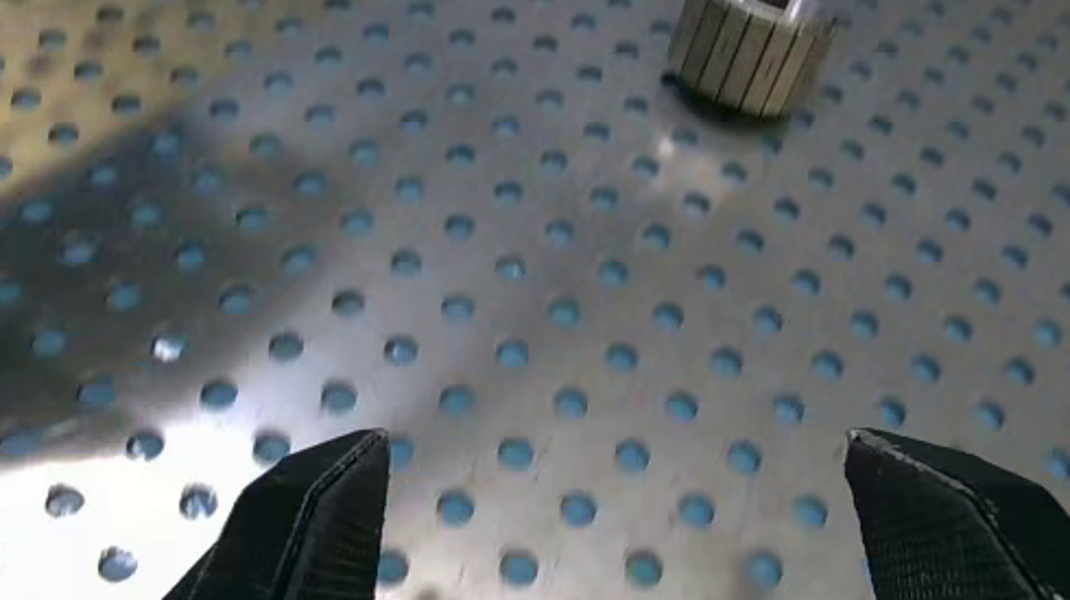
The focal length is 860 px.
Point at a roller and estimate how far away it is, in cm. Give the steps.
Pixel: (756, 40)
Endpoints: (683, 8), (817, 68)
Apparent span = sqrt((817 - 683)^2 + (68 - 8)^2) = 147 px
Actual span ≈ 3.5 cm
Depth = focal length * actual span / apparent span = 860 * 3.5 / 147 = 20.5 cm
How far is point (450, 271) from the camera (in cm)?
17.5
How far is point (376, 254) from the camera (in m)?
0.17
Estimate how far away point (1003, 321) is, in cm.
18.9
